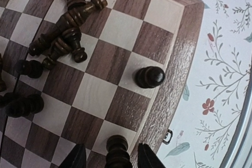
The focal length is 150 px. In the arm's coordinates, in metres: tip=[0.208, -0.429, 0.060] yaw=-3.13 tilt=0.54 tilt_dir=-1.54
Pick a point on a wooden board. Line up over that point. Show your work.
Wooden board: pixel (173, 71)
Going straight down, the gripper lands at: (111, 150)
Offset right in the picture: about 0.053 m
Offset up in the picture: about 0.055 m
Picture right, in the arm's axes = (cos(yaw), sin(yaw)) = (cos(-3.13), sin(-3.13)) = (-1.000, -0.012)
Picture up, in the arm's axes = (-sin(yaw), cos(yaw)) = (0.012, -1.000)
Move = offset right * picture right + offset up * picture up = 0.053 * (-1.000, -0.012) + 0.055 * (0.012, -1.000) = (-0.052, -0.056) m
New position = tip + move = (0.208, -0.429) + (-0.052, -0.056) = (0.156, -0.485) m
Length of the move = sqrt((-0.052)^2 + (-0.056)^2) = 0.076 m
Lined up already (within 0.02 m)? 0.076 >= 0.02, so no
